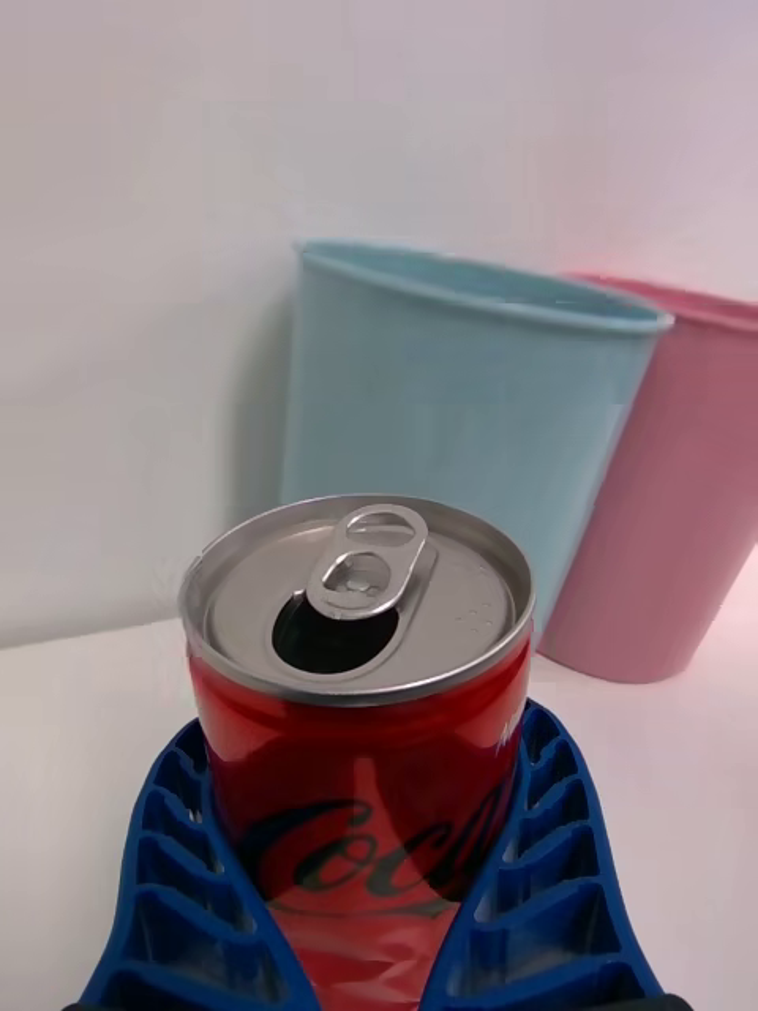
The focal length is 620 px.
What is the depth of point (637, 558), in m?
0.35
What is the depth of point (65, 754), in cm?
27.6
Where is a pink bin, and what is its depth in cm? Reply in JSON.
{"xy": [678, 507], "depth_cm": 33.0}
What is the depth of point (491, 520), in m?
0.24
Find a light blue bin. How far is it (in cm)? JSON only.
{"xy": [514, 402], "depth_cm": 21.7}
